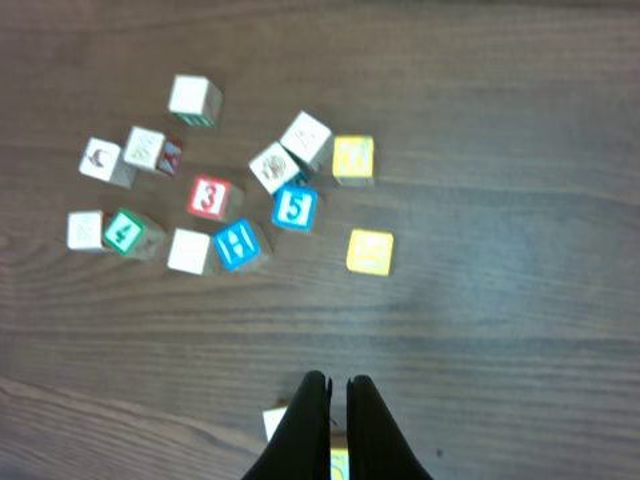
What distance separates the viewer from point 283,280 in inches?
13.91

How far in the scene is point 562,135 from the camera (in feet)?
1.040

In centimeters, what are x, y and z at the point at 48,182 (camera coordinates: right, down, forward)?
(-25.3, -5.4, 42.1)

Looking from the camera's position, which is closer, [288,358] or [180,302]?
[288,358]

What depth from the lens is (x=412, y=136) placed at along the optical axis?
34.5 centimetres

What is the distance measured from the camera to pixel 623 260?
0.969ft

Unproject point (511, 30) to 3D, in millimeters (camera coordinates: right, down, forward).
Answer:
(155, -170, 338)

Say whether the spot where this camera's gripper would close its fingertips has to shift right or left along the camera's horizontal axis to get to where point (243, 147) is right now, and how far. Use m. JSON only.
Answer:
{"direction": "left", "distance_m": 0.072}

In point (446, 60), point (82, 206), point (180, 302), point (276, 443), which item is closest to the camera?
point (276, 443)

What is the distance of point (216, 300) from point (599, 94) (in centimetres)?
34.3

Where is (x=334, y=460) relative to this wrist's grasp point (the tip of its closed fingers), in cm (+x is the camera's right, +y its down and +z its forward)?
(0.4, 11.6, 20.0)

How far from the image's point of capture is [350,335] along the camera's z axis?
33.5cm

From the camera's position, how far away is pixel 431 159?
33.9 cm

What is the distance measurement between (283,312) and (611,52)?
1.073ft

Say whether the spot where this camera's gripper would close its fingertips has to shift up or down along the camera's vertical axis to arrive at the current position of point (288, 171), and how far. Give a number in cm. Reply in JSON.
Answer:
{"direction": "up", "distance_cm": 8.7}

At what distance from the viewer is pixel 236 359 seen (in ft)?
1.160

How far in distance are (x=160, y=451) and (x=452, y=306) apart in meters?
0.262

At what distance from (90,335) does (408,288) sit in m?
0.277

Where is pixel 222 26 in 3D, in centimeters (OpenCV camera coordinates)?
(-8.9, -19.7, 40.1)

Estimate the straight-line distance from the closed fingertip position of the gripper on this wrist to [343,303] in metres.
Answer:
0.245

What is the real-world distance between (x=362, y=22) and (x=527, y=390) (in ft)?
1.064

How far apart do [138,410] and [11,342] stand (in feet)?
0.462

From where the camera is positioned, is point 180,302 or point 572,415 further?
point 180,302

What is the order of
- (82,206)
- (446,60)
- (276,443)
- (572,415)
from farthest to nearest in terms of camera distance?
(82,206) → (446,60) → (572,415) → (276,443)

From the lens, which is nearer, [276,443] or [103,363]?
[276,443]

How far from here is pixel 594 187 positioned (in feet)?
1.006

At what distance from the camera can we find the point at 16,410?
39.5 centimetres
